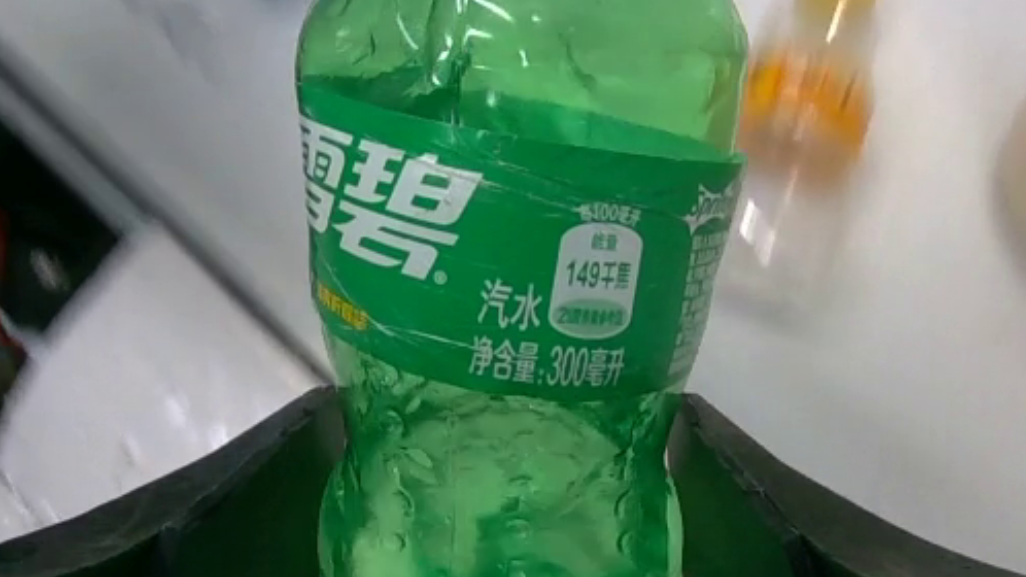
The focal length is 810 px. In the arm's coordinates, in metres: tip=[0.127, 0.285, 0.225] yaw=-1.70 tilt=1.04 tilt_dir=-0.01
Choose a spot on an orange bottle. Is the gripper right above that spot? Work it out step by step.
Orange bottle: at (802, 108)
Going straight down, the gripper lands at: (503, 411)
Gap right in the image ≈ 0.079 m
Gap up in the image ≈ 0.128 m
Image right, in the arm's axes = (cos(yaw), sin(yaw)) = (cos(-1.70), sin(-1.70)) = (-0.129, -0.992)
Image up, in the arm's axes = (-sin(yaw), cos(yaw)) = (0.992, -0.129)
Move = gap right × image right + gap up × image up = 0.079 × (-0.129, -0.992) + 0.128 × (0.992, -0.129) = (0.117, -0.095) m
New position = tip + move = (0.127, 0.285) + (0.117, -0.095) = (0.244, 0.190) m
Length of the move = √(0.117² + (-0.095)²) = 0.151 m
Lined up (within 0.02 m)? 0.151 ≥ 0.02, so no
